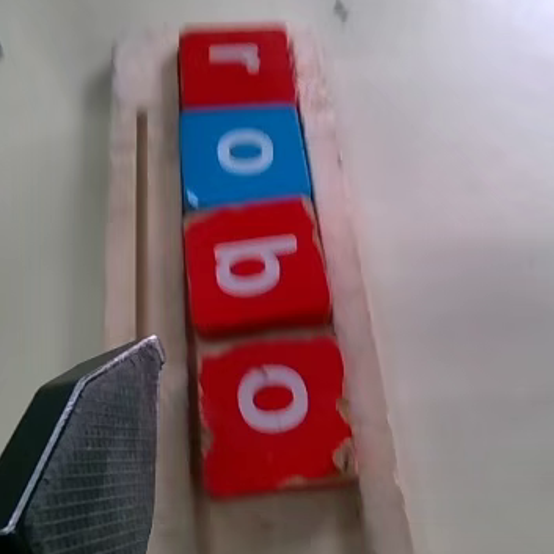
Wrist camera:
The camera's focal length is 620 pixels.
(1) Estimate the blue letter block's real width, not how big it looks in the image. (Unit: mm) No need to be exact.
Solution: Just about 32 millimeters.
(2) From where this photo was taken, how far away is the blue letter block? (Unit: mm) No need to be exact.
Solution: Somewhere near 157 millimeters.
